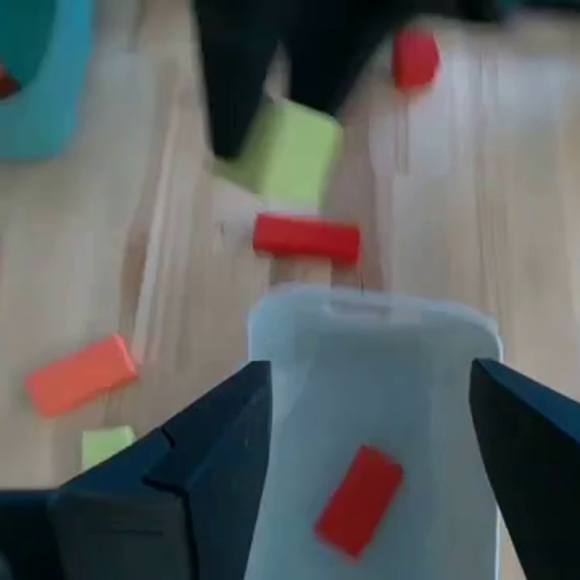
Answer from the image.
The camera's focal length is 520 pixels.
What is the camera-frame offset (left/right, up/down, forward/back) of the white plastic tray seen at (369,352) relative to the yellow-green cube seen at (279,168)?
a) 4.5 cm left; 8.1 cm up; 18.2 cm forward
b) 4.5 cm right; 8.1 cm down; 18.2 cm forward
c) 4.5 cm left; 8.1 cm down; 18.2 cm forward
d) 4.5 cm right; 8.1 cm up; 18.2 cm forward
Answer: b
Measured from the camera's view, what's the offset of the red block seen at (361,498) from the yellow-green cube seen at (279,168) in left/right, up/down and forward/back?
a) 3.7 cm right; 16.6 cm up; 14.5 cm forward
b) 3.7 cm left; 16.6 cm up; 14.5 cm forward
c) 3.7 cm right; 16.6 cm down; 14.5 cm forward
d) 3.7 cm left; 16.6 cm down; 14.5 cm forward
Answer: c
